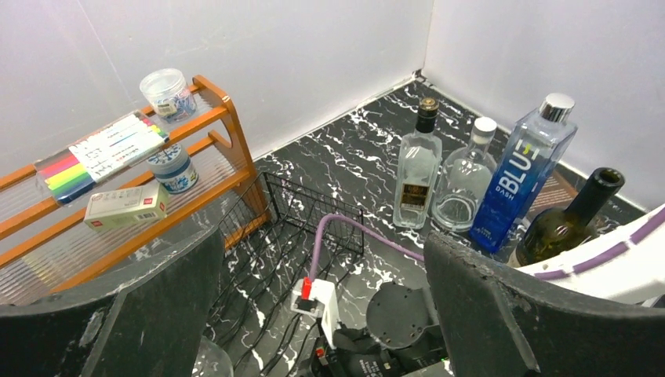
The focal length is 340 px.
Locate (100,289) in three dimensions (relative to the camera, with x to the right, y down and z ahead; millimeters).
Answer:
(-52, 23, 78)

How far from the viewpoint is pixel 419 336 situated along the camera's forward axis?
288mm

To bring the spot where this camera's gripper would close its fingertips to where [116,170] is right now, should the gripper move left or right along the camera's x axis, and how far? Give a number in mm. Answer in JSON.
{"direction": "left", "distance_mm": 253}

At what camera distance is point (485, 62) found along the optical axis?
33.51 inches

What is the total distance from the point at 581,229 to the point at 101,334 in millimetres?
494

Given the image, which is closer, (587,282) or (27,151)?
(587,282)

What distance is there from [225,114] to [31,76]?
322 millimetres

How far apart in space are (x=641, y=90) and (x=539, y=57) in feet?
0.64

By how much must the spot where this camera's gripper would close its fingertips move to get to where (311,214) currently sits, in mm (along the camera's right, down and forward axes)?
(-29, 31, 574)

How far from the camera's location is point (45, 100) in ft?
1.81

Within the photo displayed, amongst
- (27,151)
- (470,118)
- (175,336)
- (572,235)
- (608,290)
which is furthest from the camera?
(470,118)

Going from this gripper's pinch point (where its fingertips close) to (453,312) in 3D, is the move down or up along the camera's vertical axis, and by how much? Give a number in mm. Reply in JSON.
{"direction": "down", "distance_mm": 23}

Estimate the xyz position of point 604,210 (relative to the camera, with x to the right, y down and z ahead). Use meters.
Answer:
(0.558, 0.038, 0.673)

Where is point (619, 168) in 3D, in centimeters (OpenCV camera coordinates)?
(61.6, -4.9, 70.4)

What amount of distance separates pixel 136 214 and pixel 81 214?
0.352 ft

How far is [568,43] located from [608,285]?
24.23 inches

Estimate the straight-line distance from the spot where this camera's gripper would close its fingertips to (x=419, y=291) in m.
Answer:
0.20

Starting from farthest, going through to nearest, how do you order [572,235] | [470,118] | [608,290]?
[470,118], [572,235], [608,290]

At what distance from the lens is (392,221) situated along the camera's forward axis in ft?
2.29

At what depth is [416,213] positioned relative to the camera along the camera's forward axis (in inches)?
25.19

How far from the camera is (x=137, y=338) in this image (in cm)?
8.3

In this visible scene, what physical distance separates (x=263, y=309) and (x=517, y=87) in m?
0.76

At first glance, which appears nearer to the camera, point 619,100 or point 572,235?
point 572,235

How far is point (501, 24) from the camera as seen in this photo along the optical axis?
771 mm

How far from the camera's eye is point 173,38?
60.9 cm

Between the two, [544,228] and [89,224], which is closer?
[544,228]

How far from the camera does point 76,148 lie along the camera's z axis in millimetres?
439
